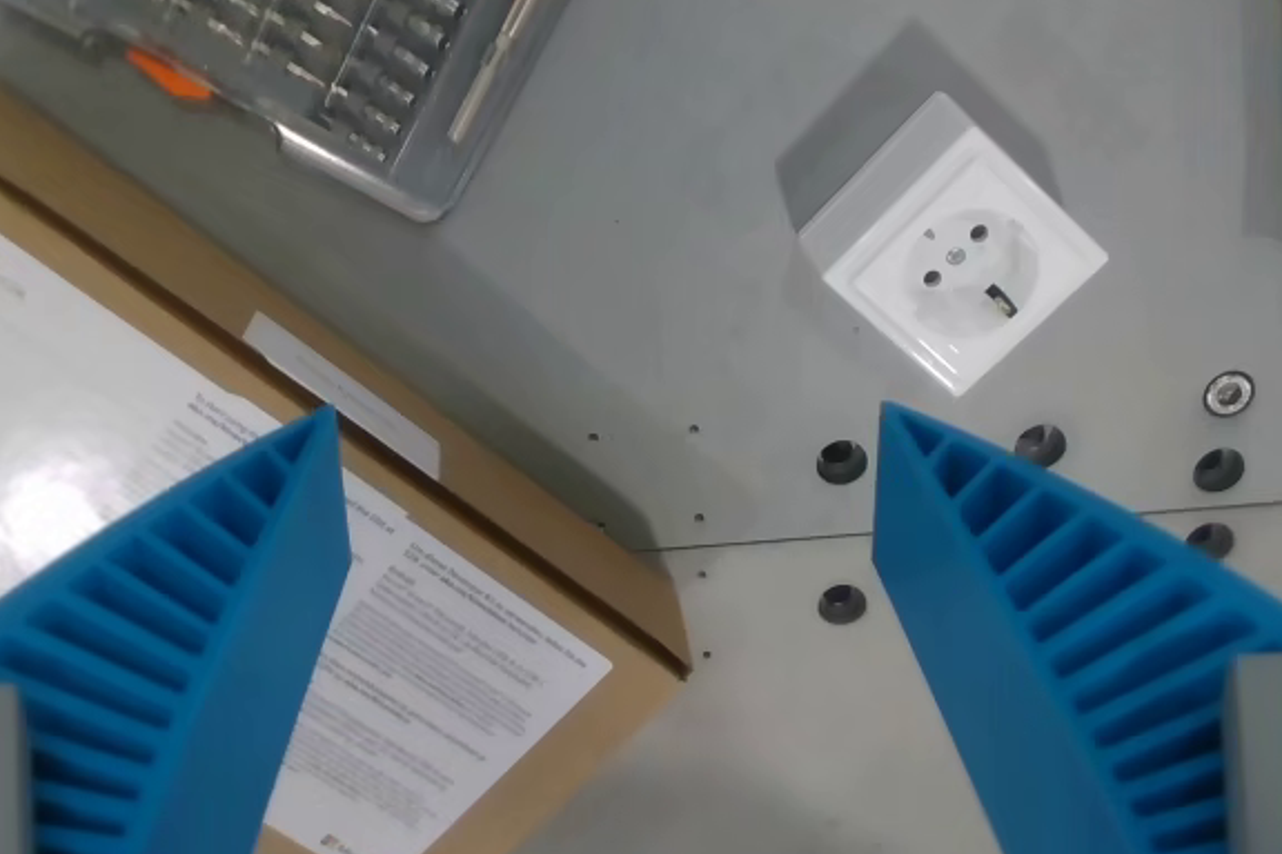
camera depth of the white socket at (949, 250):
41.4 centimetres
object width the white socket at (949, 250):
7.4 centimetres
